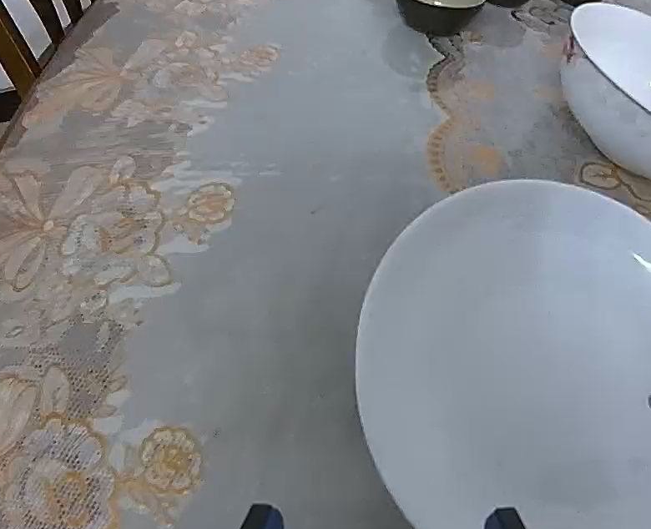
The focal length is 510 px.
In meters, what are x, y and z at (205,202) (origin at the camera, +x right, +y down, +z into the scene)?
(-0.057, -0.031, 0.238)

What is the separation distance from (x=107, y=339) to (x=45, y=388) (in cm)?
3.5

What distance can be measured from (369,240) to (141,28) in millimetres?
244

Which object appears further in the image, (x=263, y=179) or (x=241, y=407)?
(x=263, y=179)

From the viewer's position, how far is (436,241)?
0.197m

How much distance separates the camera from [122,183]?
24.7cm

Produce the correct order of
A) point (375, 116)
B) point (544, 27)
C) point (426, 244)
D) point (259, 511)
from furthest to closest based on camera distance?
point (544, 27) → point (375, 116) → point (426, 244) → point (259, 511)

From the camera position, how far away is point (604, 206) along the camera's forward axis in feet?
0.676

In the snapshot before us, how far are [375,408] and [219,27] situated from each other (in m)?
0.280

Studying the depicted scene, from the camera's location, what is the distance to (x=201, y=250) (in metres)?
0.224

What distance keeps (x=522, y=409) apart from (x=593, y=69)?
165mm

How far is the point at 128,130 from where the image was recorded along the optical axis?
0.267 meters

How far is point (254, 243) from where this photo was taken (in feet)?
0.742

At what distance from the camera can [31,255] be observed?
22.6cm

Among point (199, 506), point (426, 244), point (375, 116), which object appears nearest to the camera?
point (199, 506)

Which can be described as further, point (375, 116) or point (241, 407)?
point (375, 116)

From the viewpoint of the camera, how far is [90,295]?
214 mm

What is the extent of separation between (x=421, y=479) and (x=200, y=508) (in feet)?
0.268

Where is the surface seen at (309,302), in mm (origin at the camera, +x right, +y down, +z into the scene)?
(-7, 16, 211)

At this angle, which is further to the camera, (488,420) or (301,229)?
(301,229)

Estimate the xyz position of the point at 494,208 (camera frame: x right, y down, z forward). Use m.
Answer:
(0.069, -0.025, 0.205)

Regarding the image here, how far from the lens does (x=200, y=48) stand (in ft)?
1.004

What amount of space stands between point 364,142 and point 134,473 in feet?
0.617
